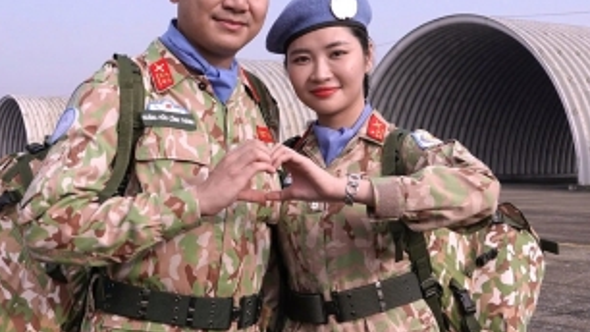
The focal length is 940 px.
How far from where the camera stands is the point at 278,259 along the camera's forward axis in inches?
98.1

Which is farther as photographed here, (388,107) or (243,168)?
(388,107)

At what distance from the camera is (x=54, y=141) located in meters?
2.16

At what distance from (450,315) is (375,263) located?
0.26 m

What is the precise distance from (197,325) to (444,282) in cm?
67

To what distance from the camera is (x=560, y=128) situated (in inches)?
1535

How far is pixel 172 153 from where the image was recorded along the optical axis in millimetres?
2197

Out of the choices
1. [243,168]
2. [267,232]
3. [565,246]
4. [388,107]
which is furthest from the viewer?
[388,107]

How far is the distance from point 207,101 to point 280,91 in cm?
3886

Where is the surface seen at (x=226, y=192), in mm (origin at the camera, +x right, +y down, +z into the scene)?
(-145, 55, 1985)

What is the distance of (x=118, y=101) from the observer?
2155mm

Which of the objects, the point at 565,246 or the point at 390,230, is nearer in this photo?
the point at 390,230

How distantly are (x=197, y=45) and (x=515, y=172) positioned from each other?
1435 inches

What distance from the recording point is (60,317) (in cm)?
223

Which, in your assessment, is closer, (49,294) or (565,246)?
(49,294)

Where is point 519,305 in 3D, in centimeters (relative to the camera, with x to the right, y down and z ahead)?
(58, 36, 244)

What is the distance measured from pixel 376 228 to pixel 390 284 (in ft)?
0.49

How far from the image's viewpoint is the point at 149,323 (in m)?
2.17

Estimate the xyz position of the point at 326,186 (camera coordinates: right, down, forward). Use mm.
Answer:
(70, 45, 2076)

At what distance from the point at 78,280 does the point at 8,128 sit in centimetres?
5683

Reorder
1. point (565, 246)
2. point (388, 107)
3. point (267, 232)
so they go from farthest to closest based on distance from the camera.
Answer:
point (388, 107) → point (565, 246) → point (267, 232)

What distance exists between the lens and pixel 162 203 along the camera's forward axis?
2023mm

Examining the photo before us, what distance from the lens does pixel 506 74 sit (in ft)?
111
